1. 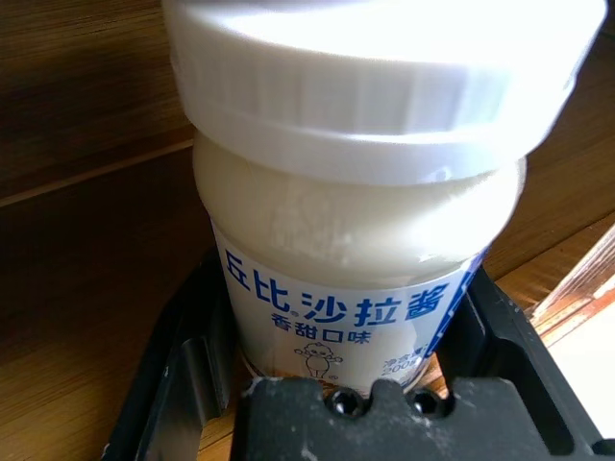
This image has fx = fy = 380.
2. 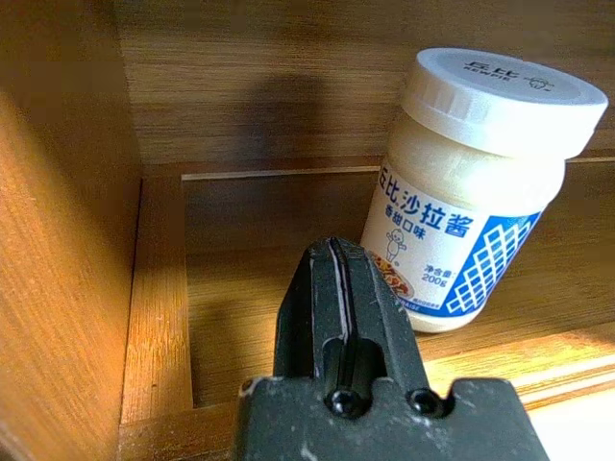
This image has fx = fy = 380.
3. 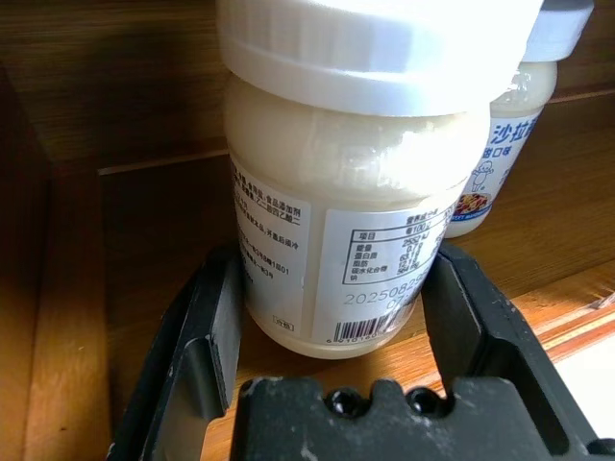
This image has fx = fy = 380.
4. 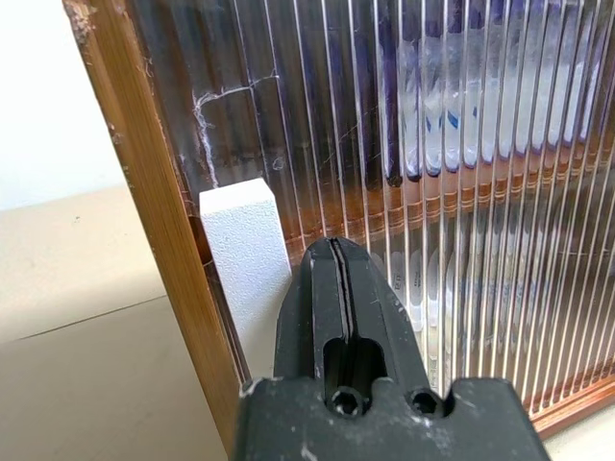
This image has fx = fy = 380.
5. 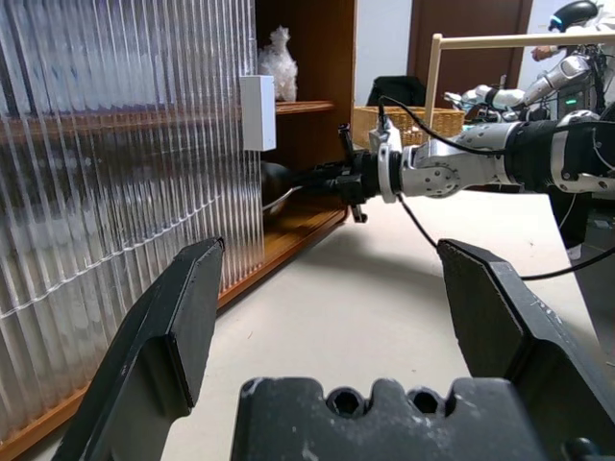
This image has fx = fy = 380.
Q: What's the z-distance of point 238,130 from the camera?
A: 30.1 cm
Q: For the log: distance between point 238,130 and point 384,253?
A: 22.2 cm
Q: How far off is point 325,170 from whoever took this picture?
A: 45.2 cm
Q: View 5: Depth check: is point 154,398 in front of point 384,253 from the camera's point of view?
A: yes
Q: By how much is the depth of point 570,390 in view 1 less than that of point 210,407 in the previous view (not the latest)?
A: 5.4 cm
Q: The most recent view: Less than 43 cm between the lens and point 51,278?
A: yes
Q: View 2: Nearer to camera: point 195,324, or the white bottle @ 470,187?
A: the white bottle @ 470,187
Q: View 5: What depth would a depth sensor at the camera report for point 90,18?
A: 18.8 cm
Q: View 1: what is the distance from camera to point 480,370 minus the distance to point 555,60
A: 2.6 cm
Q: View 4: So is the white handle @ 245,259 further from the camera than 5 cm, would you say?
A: yes
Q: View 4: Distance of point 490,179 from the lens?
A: 13.5 cm
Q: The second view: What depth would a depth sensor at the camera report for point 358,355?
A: 7.1 cm
